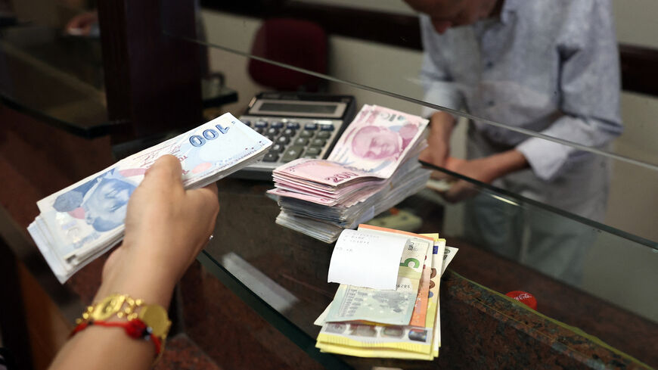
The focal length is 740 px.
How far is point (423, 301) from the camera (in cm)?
45.8
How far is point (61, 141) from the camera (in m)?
0.809
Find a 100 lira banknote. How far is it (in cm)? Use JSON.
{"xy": [114, 186], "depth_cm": 49.0}
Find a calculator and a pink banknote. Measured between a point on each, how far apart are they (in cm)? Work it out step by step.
Calculator: pixel (295, 127), depth ~ 63.7 cm
Pink banknote: pixel (378, 140), depth ~ 59.8 cm
Gap in the image plane ~ 7.0 cm
Depth gap = 63.7 - 59.8 = 3.9 cm
Straight-line distance = sqrt(gap in the image plane**2 + depth gap**2) = sqrt(7.0**2 + 3.9**2) = 8.0 cm
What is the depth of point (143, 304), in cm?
40.7
